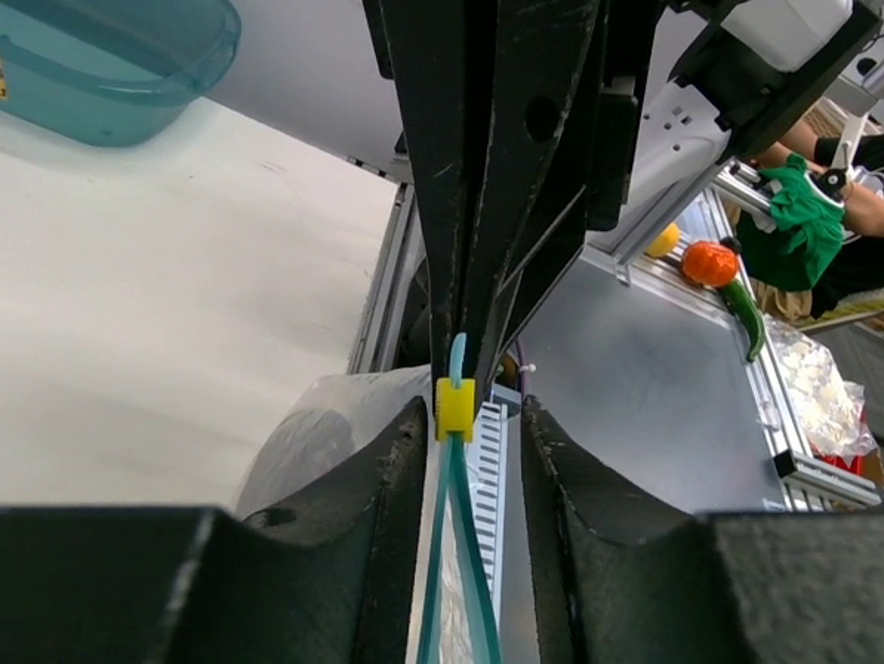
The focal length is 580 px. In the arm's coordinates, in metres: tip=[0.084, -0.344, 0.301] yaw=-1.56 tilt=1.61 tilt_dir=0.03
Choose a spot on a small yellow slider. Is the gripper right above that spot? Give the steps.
Small yellow slider: at (455, 408)
Where the gripper would land: (259, 661)
Offset right in the image ≈ -0.009 m, after correcting for the viewing angle (in raw pixels, the point is right of the landing spot)
Offset up in the image ≈ -0.010 m, after correcting for the viewing angle (in raw pixels, the point is above the landing spot)
Image right, in the arm's axes = (cos(yaw), sin(yaw)) = (cos(-1.56), sin(-1.56)) = (0.011, -1.000)
Image up, in the arm's axes = (-sin(yaw), cos(yaw)) = (1.000, 0.011)
Move = offset right × image right + offset up × image up = -0.009 × (0.011, -1.000) + (-0.010) × (1.000, 0.011) = (-0.010, 0.009) m
New position = tip + move = (0.084, -0.344) + (-0.010, 0.009) = (0.074, -0.335) m
Length of the move = √((-0.010)² + 0.009²) = 0.013 m
Lined up (within 0.02 m)? 0.013 < 0.02, so yes
